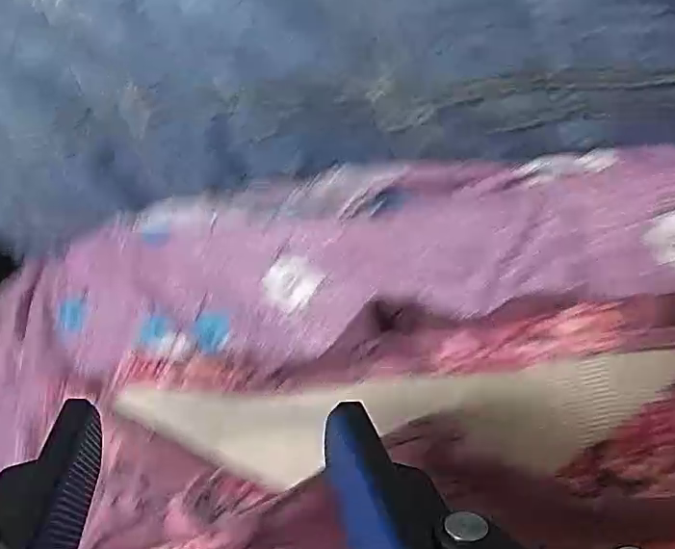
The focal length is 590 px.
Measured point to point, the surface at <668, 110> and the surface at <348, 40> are 14.3 cm apart.
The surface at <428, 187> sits 26.6 cm from the camera.
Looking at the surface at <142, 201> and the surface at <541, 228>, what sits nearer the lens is the surface at <541, 228>.
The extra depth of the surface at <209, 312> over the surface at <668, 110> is 6.8 cm.
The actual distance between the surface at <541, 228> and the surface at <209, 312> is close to 16.1 cm.
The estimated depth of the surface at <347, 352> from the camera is 23.4 cm.
